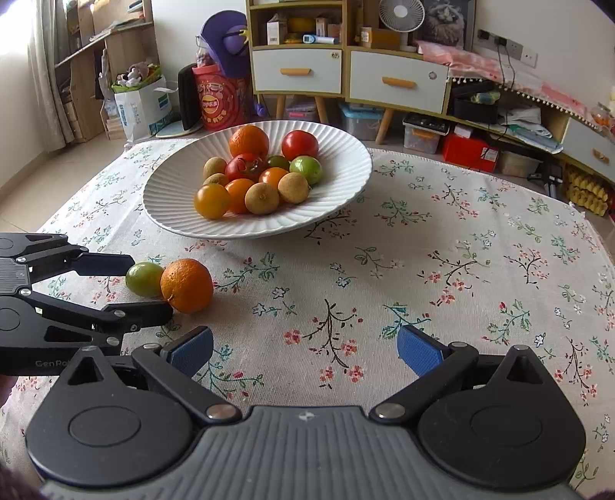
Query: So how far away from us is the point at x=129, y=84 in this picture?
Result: It's 1030 mm away.
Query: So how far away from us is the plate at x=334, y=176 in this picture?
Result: It's 241 mm away.
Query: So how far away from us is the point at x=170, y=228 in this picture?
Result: It's 179 mm away.
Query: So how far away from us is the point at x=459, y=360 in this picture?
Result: It's 75 mm away.
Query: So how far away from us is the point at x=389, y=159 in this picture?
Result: It's 313 mm away.
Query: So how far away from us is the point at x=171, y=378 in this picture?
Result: It's 66 mm away.
